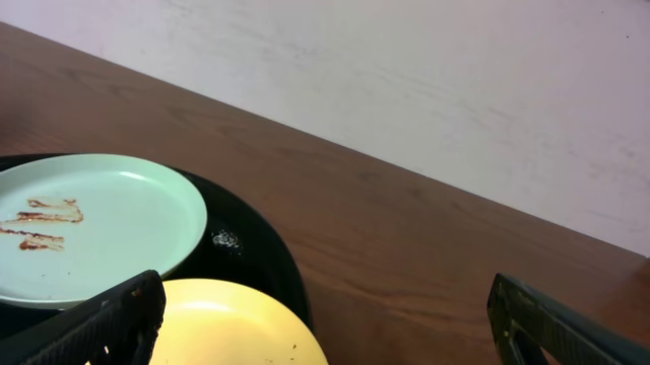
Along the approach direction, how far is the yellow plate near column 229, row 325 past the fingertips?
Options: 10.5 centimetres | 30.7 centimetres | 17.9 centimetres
10.5 centimetres

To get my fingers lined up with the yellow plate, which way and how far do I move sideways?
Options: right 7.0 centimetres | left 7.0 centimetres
left 7.0 centimetres

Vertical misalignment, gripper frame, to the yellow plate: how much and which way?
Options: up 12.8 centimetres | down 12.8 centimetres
down 12.8 centimetres

